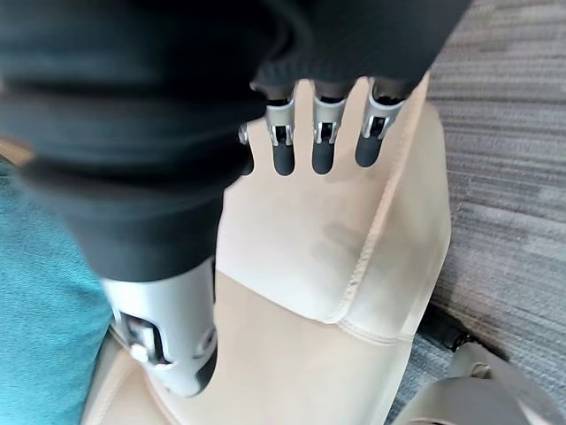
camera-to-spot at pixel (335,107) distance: 0.137 m.
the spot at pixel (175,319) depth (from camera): 0.066 m.
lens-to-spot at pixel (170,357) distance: 0.070 m.
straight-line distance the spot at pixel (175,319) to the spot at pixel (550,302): 0.670 m.
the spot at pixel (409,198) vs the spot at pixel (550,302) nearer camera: The spot at pixel (409,198).
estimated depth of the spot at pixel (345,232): 0.229 m.
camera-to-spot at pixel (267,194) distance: 0.255 m.
